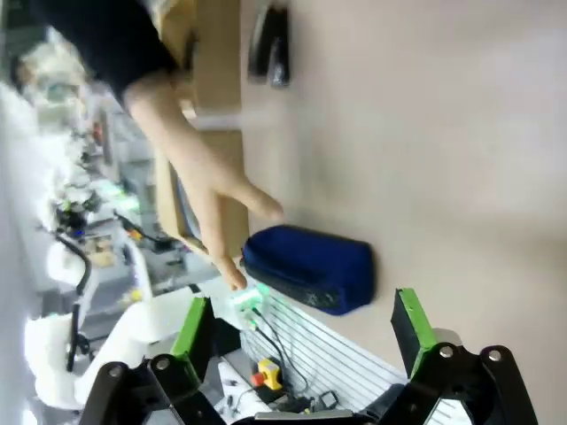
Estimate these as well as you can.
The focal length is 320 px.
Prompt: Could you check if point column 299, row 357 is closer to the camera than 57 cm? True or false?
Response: false

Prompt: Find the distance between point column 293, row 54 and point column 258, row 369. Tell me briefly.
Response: It's about 102.0 cm.

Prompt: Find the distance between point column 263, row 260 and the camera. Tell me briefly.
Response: That's 43.5 cm.

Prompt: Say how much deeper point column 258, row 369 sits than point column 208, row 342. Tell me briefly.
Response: It's 94.5 cm deeper.

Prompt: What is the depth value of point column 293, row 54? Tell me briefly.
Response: I'd estimate 40.7 cm.

